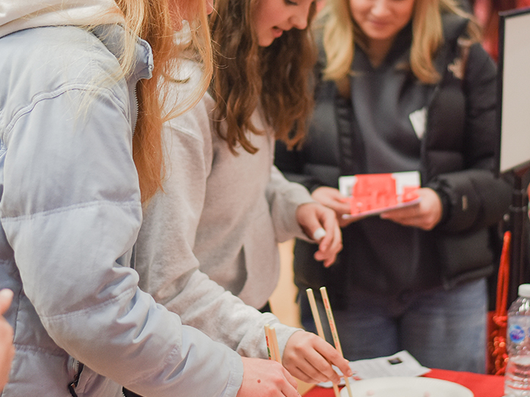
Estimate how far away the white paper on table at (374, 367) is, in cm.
203.0
